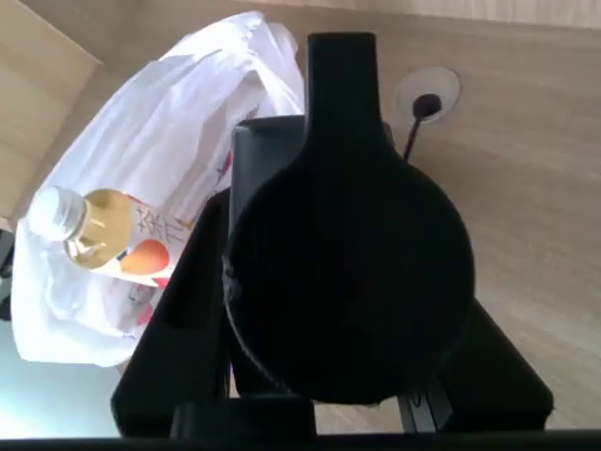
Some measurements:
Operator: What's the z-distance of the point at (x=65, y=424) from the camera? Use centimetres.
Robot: 147.2 centimetres.
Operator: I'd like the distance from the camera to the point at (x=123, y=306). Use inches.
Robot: 17.4 inches.
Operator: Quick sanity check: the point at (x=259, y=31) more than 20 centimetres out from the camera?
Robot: Yes.
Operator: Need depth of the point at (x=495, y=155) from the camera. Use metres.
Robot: 0.333 metres.
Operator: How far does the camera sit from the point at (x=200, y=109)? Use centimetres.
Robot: 44.1 centimetres.
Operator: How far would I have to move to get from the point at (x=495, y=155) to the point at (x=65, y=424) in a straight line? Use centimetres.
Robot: 175.3 centimetres.
